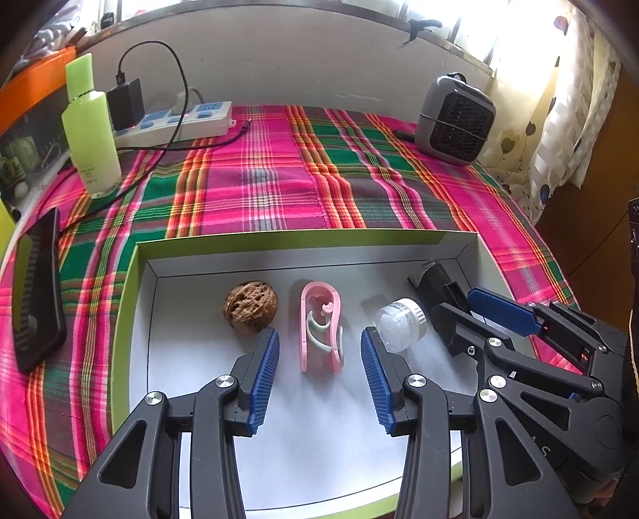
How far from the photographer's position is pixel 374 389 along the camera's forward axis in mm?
89

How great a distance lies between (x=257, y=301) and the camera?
0.385 ft

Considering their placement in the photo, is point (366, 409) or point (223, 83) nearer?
point (366, 409)

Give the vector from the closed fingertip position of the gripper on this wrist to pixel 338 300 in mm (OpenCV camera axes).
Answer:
(11, -19, 1)

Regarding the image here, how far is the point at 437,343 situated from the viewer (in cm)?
14.5

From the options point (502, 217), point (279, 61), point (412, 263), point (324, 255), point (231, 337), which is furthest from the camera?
point (279, 61)

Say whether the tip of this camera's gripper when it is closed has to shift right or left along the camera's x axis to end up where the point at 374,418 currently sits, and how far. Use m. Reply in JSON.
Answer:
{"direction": "right", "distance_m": 0.030}

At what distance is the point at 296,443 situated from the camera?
10.2 centimetres

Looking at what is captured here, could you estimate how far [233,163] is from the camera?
0.220m

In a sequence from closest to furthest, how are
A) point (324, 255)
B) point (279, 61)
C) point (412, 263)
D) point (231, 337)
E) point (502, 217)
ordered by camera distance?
point (231, 337)
point (324, 255)
point (412, 263)
point (502, 217)
point (279, 61)

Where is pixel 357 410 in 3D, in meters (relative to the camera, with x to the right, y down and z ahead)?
(0.020, 0.075, 0.116)

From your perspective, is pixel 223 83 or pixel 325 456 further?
pixel 223 83

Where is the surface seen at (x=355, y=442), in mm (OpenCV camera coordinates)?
(19, 90, 106)

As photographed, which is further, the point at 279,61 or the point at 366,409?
the point at 279,61

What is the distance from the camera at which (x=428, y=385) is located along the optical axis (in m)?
0.073

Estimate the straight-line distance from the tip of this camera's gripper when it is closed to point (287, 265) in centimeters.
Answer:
4.9

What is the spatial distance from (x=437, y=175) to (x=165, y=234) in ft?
1.041

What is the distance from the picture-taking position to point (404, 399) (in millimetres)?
72

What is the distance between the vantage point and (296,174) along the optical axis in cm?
21.9

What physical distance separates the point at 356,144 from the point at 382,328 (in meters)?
0.252

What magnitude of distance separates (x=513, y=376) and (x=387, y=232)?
109mm

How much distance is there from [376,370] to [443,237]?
0.119m

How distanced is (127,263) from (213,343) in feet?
0.304

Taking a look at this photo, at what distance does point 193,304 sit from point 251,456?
0.092m

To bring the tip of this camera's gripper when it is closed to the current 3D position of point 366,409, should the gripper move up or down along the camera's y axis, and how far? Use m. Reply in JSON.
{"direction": "down", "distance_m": 0.040}

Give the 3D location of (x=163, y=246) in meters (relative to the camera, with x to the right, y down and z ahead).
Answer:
(-0.087, -0.014, 0.117)

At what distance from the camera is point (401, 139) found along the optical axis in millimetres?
329
